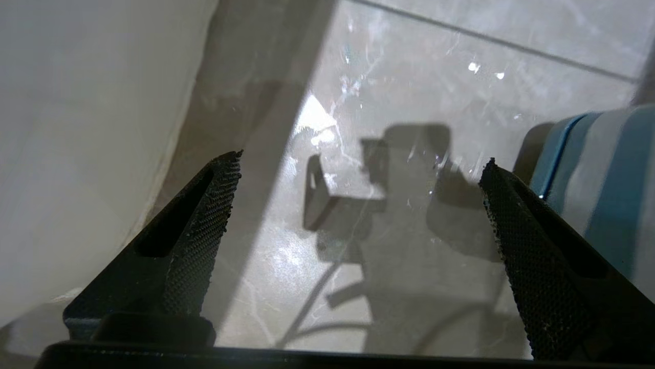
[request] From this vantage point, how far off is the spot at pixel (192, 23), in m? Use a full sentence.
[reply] The distance between the lens and the spot at pixel (192, 23) is 0.234 m.
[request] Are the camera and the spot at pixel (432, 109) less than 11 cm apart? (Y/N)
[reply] N.
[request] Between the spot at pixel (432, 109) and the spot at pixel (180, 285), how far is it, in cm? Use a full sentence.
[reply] The spot at pixel (432, 109) lies at a distance from the spot at pixel (180, 285) of about 22.2 cm.
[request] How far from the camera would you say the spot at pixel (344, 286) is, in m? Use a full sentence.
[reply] The spot at pixel (344, 286) is at a depth of 0.273 m.
